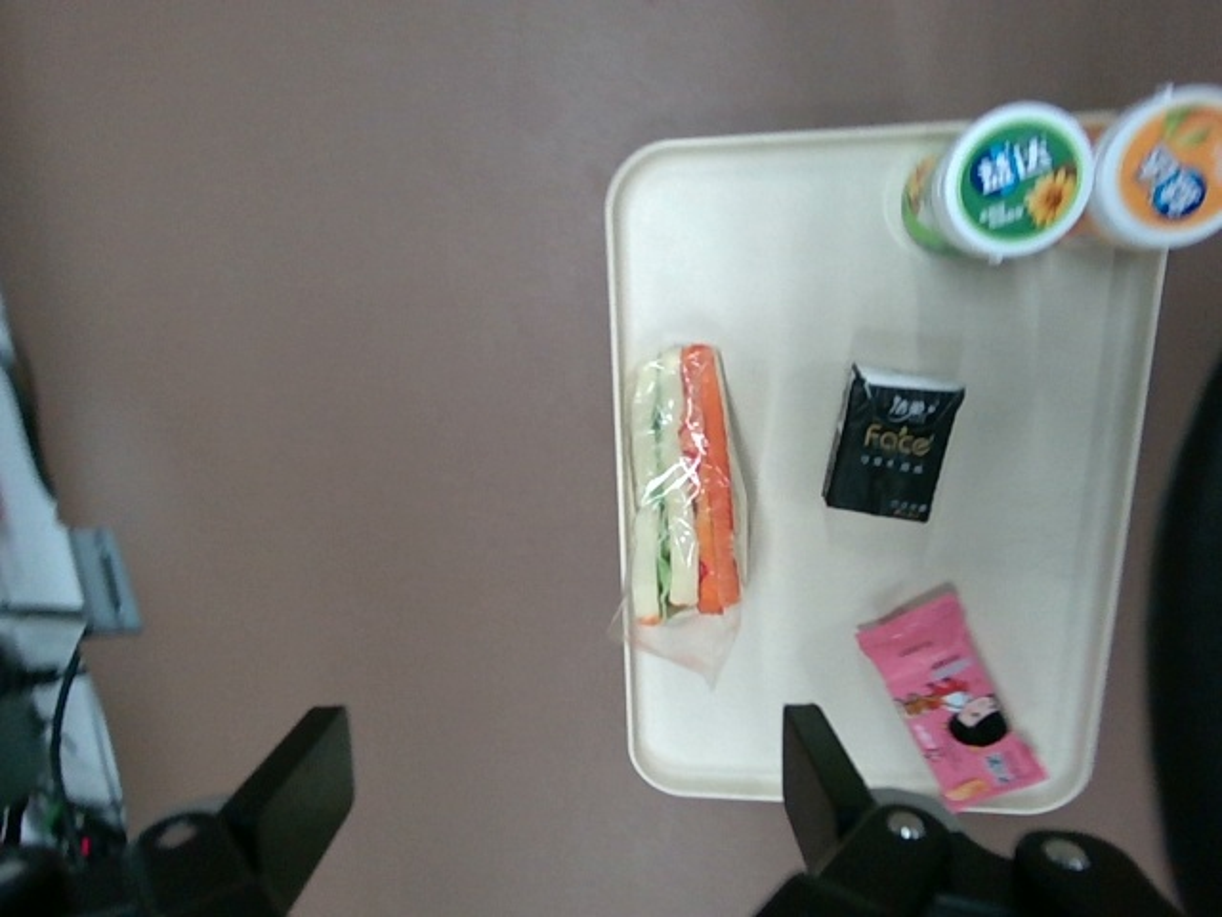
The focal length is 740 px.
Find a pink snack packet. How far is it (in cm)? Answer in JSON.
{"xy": [948, 698], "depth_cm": 38.5}
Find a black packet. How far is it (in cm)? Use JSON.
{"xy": [892, 446], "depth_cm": 36.5}
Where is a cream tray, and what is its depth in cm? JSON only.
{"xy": [762, 287], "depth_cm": 38.0}
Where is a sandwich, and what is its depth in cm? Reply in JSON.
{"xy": [684, 509], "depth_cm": 37.4}
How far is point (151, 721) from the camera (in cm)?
51.1
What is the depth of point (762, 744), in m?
0.449
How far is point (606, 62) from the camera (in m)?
0.362
